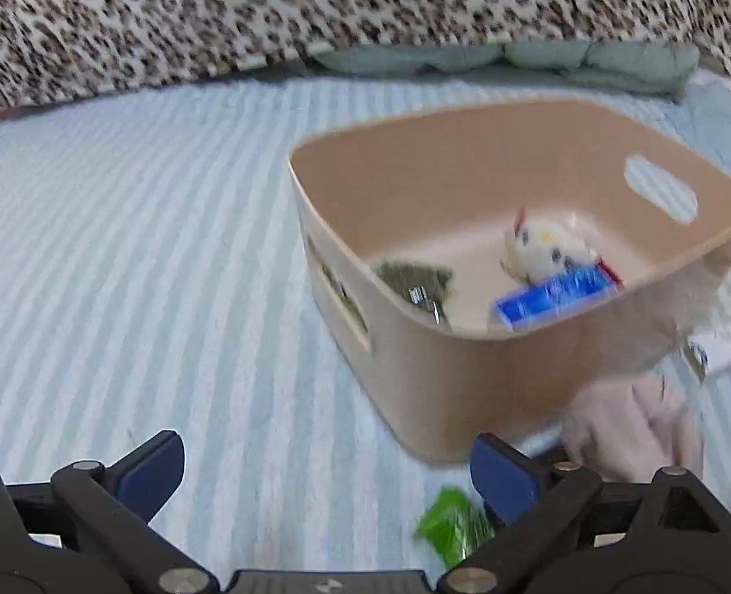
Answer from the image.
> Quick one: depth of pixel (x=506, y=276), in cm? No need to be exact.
37
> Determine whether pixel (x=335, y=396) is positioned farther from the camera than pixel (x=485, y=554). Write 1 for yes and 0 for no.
1
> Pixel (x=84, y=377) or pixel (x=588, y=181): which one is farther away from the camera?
pixel (x=588, y=181)
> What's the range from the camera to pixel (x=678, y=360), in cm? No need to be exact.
31
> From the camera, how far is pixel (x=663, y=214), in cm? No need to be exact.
35
